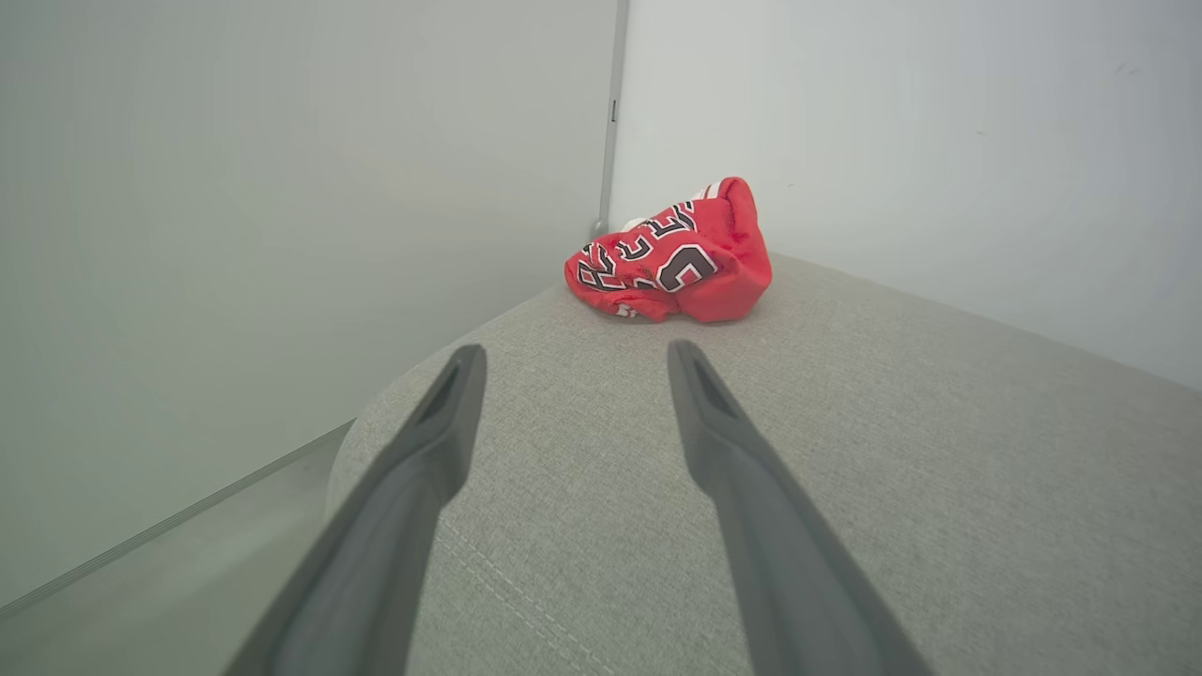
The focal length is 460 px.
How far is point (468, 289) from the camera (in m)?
0.706
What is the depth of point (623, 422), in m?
0.291
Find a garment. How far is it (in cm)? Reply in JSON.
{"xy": [686, 264], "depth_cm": 35.8}
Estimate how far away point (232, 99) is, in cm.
38.8
